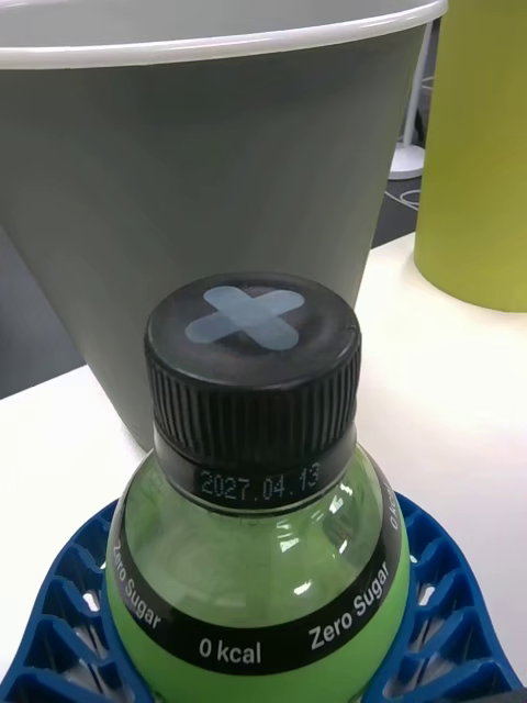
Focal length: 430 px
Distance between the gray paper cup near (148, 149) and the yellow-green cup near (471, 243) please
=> 31.3cm.
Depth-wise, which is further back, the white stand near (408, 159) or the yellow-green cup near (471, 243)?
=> The white stand.
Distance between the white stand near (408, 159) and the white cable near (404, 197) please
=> 27.3cm.
